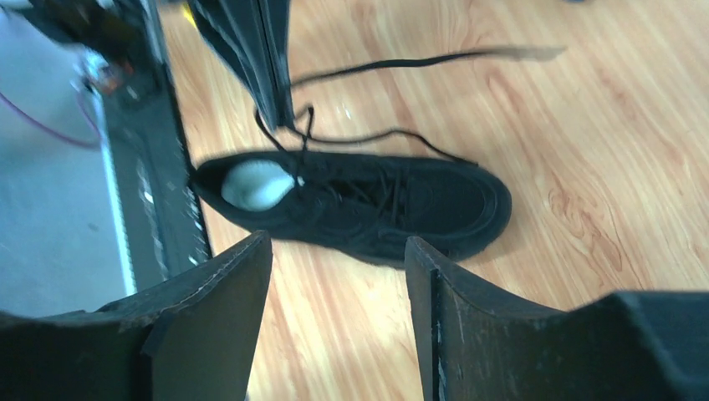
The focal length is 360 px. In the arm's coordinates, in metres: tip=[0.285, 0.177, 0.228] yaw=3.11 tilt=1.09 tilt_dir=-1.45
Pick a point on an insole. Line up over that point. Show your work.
Insole: at (259, 183)
Going straight down, the gripper lands at: (410, 256)
Gap right in the image ≈ -0.142 m
Gap up in the image ≈ 0.073 m
Image right, in the arm's axes = (cos(yaw), sin(yaw)) = (cos(3.11), sin(3.11)) = (-1.000, 0.032)
Image up, in the arm's axes = (-sin(yaw), cos(yaw)) = (-0.032, -1.000)
Move = gap right × image right + gap up × image up = -0.142 × (-1.000, 0.032) + 0.073 × (-0.032, -1.000) = (0.140, -0.078) m
Target = tip + move = (0.285, 0.177) + (0.140, -0.078) = (0.425, 0.099) m
Distance to move = √(0.140² + (-0.078)²) = 0.160 m
Lined up to begin with (within 0.02 m)? 0.160 ≥ 0.02, so no
